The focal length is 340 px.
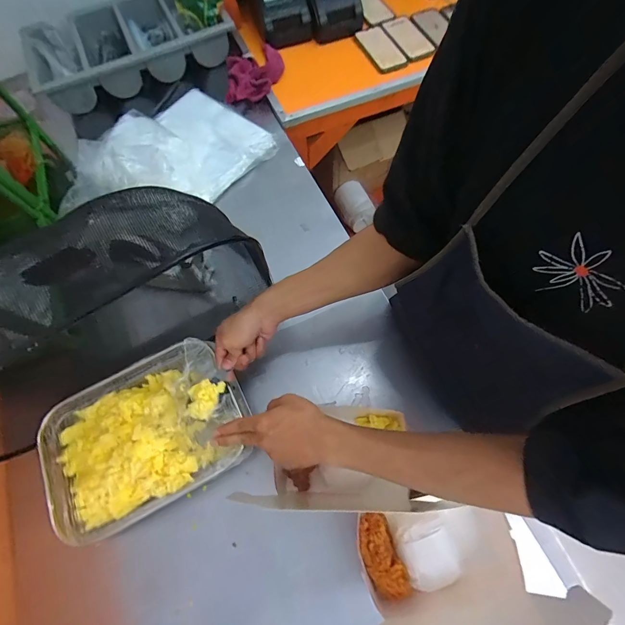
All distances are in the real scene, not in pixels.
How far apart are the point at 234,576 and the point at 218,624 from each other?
0.05m

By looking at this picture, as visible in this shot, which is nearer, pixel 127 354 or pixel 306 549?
pixel 306 549

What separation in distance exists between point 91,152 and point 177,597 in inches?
29.63

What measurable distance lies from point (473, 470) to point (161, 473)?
422mm

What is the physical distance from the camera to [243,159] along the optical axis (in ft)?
2.40

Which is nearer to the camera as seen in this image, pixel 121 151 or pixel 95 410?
pixel 95 410

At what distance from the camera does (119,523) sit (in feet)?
1.51

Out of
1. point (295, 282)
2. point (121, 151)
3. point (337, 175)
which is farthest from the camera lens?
point (337, 175)

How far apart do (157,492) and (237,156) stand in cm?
64.3

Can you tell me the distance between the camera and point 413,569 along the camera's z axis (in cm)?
43.3

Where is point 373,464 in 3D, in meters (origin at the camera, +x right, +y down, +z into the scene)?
(0.060, 0.149, 0.332)

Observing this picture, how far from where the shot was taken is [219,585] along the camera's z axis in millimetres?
473

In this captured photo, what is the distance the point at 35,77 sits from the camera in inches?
36.07

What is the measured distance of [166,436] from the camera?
1.662 feet

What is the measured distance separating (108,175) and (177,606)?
0.68 metres

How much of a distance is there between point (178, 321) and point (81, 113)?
612mm

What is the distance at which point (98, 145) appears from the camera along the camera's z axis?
2.125ft

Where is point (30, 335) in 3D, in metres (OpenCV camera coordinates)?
(-0.453, 0.037, 0.545)

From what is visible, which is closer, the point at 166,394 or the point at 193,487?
the point at 193,487

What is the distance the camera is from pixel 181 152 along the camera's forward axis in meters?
0.71

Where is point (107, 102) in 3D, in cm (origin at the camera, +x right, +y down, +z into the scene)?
(-51.9, -53.2, 86.1)

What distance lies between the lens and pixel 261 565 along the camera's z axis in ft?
1.57

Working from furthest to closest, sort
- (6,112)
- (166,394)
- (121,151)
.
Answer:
(6,112), (121,151), (166,394)
